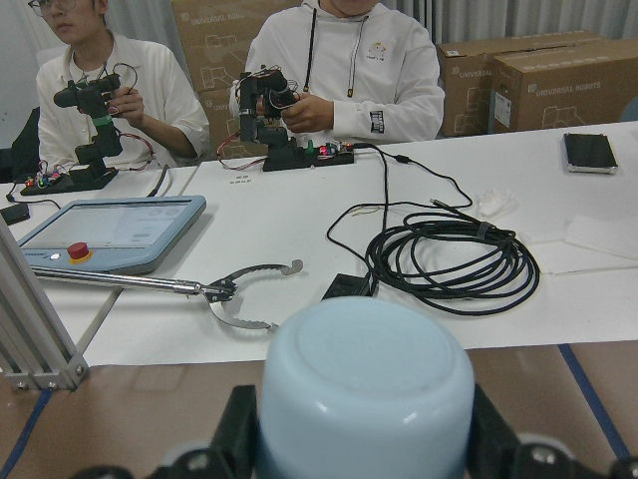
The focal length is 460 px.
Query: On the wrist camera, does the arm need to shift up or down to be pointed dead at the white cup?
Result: up
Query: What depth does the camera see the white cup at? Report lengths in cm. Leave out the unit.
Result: 11.1
